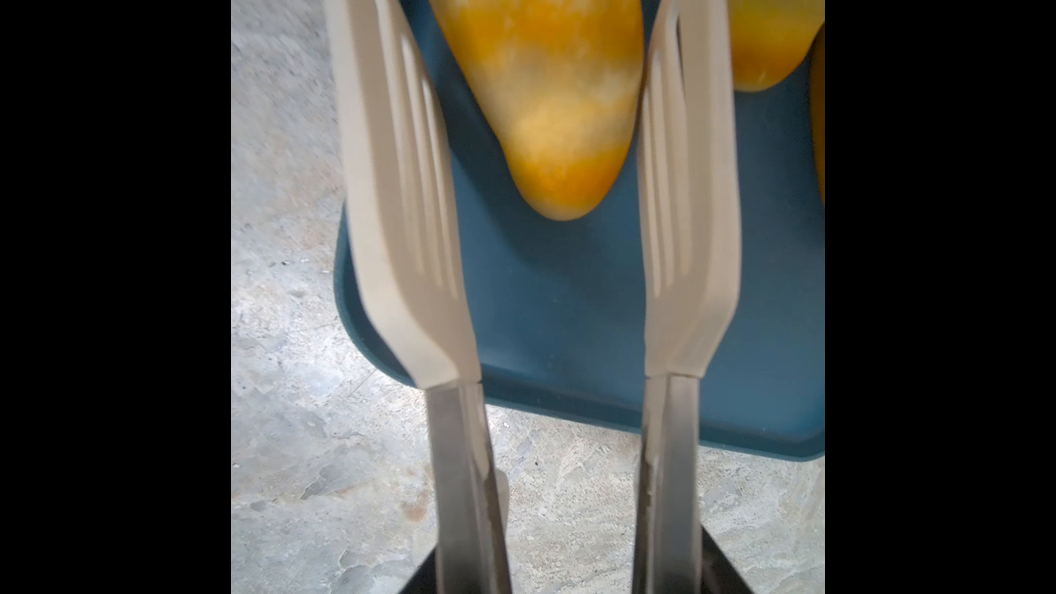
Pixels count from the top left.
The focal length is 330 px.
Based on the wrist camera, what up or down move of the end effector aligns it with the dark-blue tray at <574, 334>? 1.8 centimetres up.
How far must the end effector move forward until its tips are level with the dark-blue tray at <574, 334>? Approx. 6.4 centimetres.
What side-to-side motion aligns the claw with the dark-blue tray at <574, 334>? Roughly 0.4 centimetres right.
